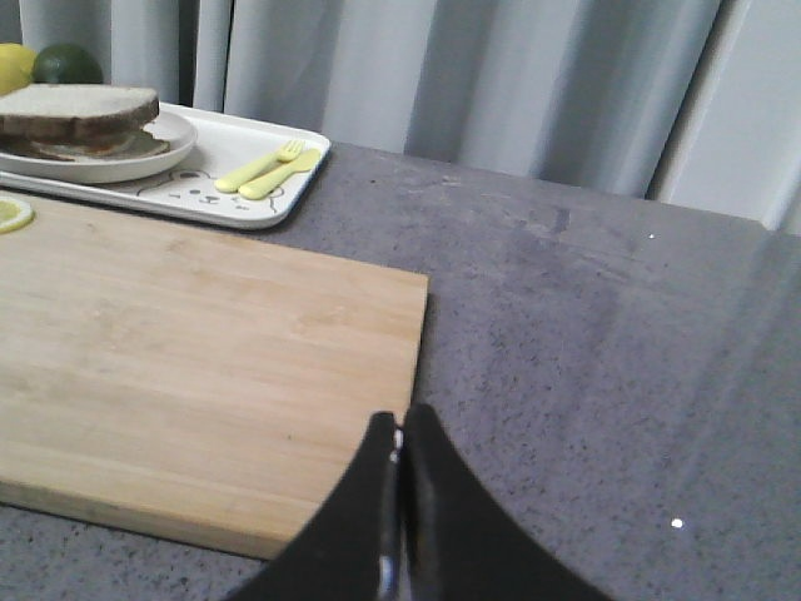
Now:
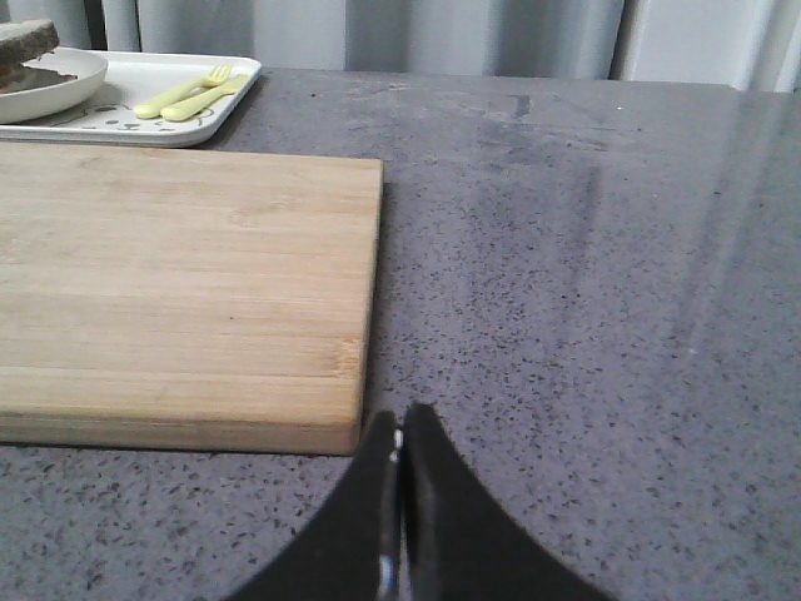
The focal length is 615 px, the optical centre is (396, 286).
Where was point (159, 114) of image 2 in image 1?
[237, 190]
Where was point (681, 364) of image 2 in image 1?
[662, 536]
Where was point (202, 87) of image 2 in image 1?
[276, 161]
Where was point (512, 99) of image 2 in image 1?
[553, 211]
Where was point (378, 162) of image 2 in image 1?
[425, 278]
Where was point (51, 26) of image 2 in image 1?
[155, 99]
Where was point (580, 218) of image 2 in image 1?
[597, 361]
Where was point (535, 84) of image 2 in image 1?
[576, 195]
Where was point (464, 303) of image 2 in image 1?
[484, 440]
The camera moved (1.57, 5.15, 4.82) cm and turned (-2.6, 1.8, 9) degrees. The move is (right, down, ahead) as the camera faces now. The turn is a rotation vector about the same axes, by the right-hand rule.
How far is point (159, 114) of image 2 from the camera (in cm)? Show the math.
In image 1: (237, 190)
Lens distortion: small
With the camera's turn undone = (237, 190) rotated by (2.6, -1.8, -9) degrees = (200, 188)
Disparity in y = 188 − 114 = 74 px
Pixels from centre = 188 − 286 = -98 px
Depth = (focal length × move down − pixels from centre × move ahead) ÷ disparity = (615 × 5.15 − (-98) × 4.82) ÷ 74 = (3167.25 − (-472.36)) ÷ 74 = 3639.61 ÷ 74 = 49.2 cm
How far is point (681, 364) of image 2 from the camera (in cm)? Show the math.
In image 1: (662, 536)
Lens distortion: small
With the camera's turn undone = (662, 536) rotated by (2.6, -1.8, -9) degrees = (668, 459)
Disparity in y = 459 − 364 = 95 px
Pixels from centre = 459 − 286 = 173 px
Depth = (focal length × move down − pixels from centre × move ahead) ÷ disparity = (615 × 5.15 − 173 × 4.82) ÷ 95 = (3167.25 − 833.86) ÷ 95 = 2333.39 ÷ 95 = 24.6 cm
